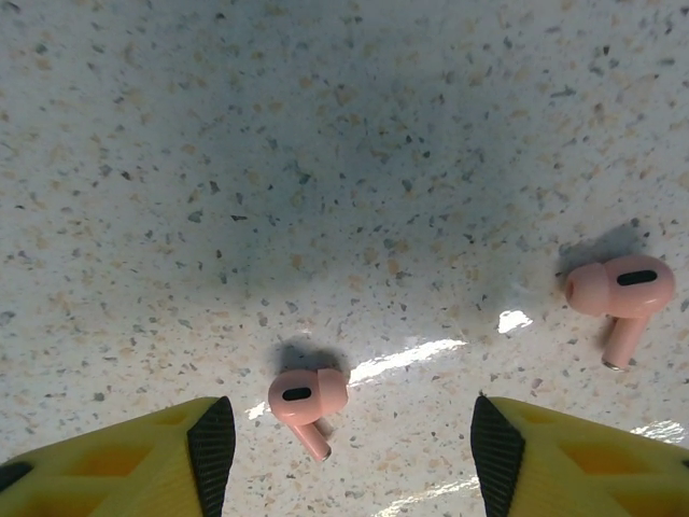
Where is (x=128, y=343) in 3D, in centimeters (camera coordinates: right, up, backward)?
(-6.6, -2.4, -12.7)

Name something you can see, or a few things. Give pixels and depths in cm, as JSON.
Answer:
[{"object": "speckled table", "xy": [323, 161], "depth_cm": 10.7}]

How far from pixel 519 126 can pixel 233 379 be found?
106 mm

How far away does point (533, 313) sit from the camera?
0.376ft

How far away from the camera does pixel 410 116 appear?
10.2cm

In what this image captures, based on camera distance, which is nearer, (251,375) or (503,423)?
(503,423)

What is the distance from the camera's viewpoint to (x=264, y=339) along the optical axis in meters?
0.123

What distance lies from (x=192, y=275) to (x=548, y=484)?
98mm

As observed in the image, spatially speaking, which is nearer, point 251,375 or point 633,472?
point 633,472

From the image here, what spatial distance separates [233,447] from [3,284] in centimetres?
9.0

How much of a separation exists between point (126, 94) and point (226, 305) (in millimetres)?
61

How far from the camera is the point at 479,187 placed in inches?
4.17

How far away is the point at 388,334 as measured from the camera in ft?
0.393

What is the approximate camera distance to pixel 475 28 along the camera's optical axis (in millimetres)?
96

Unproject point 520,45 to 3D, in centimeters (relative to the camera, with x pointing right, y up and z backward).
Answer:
(4.0, 5.0, -9.6)

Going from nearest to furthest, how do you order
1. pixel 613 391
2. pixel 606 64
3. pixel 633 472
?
pixel 633 472 → pixel 606 64 → pixel 613 391

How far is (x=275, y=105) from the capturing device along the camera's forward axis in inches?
4.09

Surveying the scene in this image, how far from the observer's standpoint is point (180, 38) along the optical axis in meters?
0.101
